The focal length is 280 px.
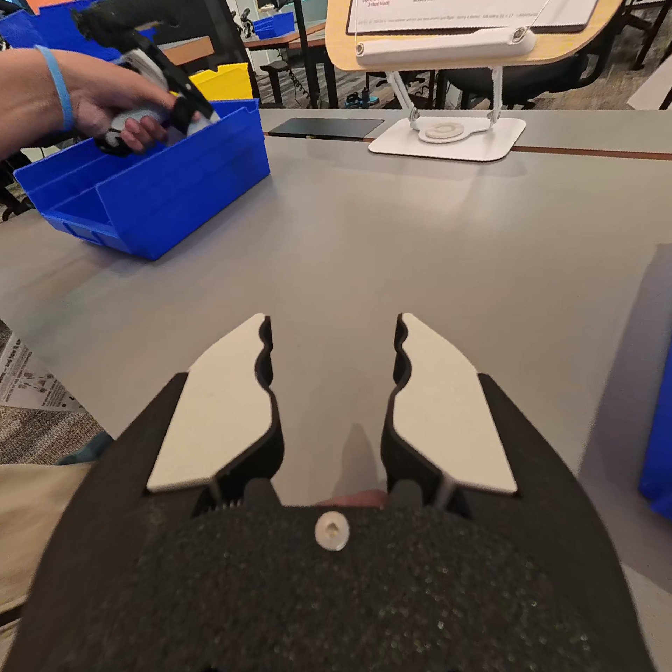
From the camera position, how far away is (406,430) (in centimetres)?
7.2

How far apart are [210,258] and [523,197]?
0.396 m

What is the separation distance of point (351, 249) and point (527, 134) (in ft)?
1.228

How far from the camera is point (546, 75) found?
121.9 cm

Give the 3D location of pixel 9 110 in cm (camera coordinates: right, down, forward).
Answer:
(-31.6, -21.9, 27.3)

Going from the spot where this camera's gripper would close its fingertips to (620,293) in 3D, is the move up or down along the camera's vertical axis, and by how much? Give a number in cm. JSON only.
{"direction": "up", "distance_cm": 2.6}

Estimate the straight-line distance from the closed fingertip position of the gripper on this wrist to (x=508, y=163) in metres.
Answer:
0.424

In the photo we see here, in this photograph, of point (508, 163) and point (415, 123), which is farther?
point (415, 123)

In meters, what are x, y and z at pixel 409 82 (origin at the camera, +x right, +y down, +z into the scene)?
(0.610, -2.103, 2.335)

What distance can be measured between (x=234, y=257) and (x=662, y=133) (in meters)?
0.602

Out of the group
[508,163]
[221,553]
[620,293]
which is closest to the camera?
[221,553]

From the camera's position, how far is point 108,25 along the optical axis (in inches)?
12.20

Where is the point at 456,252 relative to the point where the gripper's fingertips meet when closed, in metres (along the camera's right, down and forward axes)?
(0.129, -0.079, 0.156)

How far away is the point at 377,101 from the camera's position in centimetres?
304.7

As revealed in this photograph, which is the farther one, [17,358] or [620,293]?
[17,358]

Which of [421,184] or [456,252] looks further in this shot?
[421,184]

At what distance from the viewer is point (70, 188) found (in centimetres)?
42.5

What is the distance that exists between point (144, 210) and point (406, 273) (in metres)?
0.321

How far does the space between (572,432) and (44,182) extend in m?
0.669

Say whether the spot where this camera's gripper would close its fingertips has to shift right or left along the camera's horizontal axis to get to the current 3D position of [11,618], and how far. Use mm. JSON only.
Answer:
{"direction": "left", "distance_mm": 171}

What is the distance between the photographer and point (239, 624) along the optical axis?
0.039m

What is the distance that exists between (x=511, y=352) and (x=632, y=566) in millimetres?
128

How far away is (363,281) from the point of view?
29.4 centimetres

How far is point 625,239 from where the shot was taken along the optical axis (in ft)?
0.895

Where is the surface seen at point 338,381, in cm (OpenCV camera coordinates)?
(0.2, 3.6, 22.5)

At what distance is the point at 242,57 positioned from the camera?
1498mm

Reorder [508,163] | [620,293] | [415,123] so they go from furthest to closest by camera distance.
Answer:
1. [415,123]
2. [508,163]
3. [620,293]
